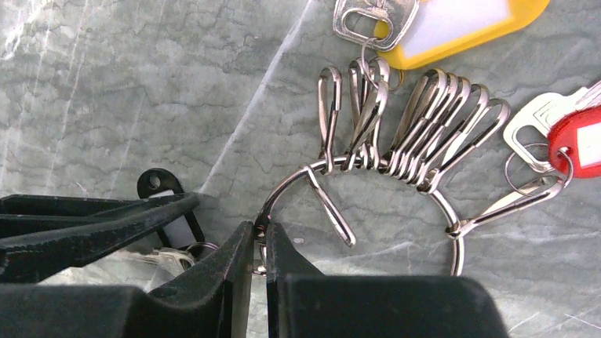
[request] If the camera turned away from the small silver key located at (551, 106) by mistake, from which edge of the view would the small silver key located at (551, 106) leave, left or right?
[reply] right
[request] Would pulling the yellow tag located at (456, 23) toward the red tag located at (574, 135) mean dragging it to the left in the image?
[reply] no
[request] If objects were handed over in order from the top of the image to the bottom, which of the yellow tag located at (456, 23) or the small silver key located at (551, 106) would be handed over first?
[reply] the yellow tag
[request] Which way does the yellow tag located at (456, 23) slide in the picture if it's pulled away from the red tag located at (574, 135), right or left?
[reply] left
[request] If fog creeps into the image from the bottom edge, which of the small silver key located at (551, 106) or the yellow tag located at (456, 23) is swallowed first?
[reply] the small silver key
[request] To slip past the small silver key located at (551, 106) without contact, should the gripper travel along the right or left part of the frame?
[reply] left
